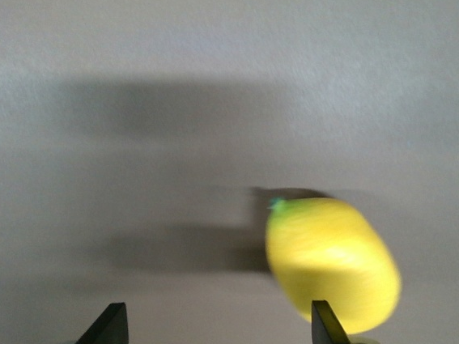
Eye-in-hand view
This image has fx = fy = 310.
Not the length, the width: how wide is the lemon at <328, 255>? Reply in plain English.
About 2.2 in.
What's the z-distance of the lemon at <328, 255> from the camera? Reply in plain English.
It's about 5.7 in away.
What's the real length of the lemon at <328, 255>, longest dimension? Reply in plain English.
It comes to about 3.1 in.
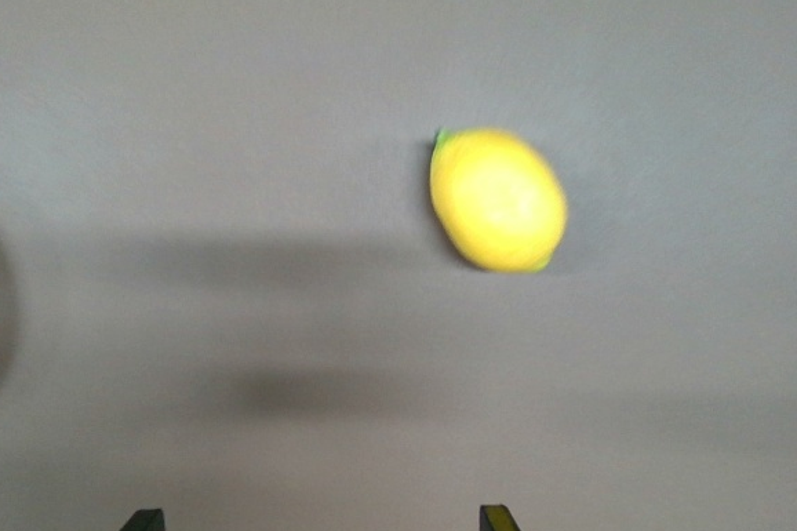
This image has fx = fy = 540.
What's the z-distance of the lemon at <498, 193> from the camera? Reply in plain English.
It's about 10.2 in away.
